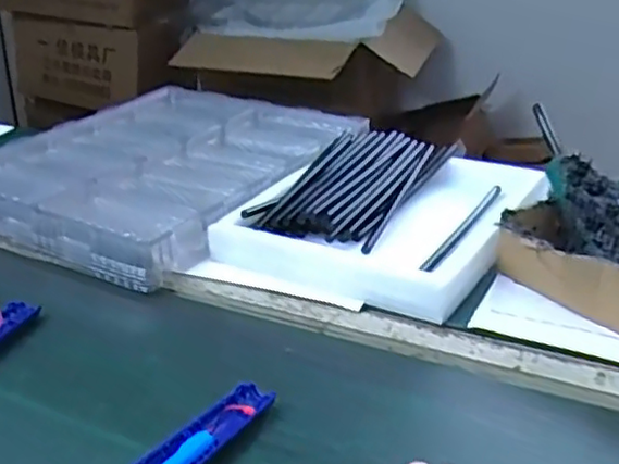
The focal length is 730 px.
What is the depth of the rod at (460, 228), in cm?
86.8
